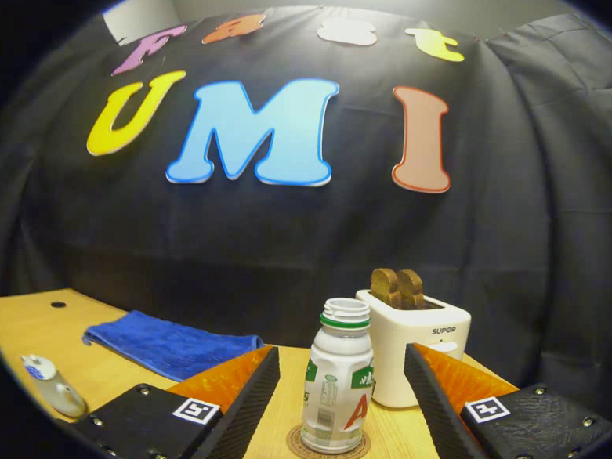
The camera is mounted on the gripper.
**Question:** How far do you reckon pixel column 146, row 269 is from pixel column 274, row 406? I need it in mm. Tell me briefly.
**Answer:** I get 421 millimetres.

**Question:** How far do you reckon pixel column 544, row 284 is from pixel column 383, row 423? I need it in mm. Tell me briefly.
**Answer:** I get 556 millimetres.

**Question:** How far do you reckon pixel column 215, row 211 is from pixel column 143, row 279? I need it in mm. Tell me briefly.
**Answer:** I get 262 millimetres.

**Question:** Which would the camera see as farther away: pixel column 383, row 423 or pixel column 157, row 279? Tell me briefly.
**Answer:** Pixel column 157, row 279 is deeper.

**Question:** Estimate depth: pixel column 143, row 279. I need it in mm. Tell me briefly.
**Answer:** About 480 millimetres.

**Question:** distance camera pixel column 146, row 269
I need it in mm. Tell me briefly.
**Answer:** About 479 millimetres.

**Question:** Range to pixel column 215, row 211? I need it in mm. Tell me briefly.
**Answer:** The depth is 469 millimetres.

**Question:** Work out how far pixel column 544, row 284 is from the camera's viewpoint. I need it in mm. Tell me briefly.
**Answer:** The camera is 400 millimetres from pixel column 544, row 284.

